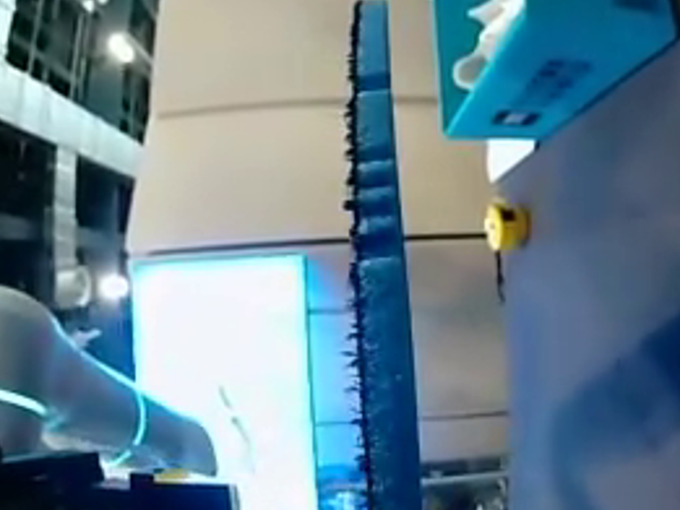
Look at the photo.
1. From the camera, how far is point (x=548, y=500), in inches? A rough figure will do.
Approx. 28 inches
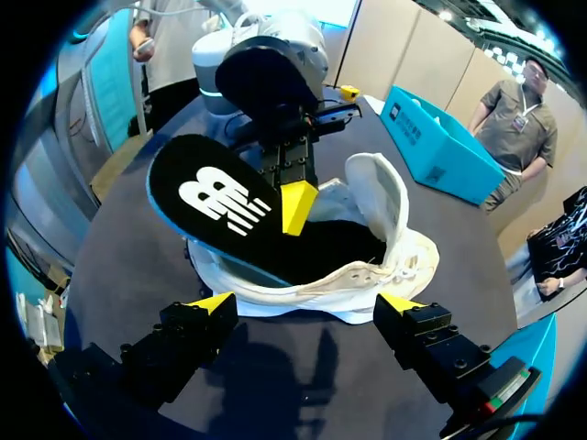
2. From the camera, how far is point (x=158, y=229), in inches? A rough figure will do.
Approx. 8 inches
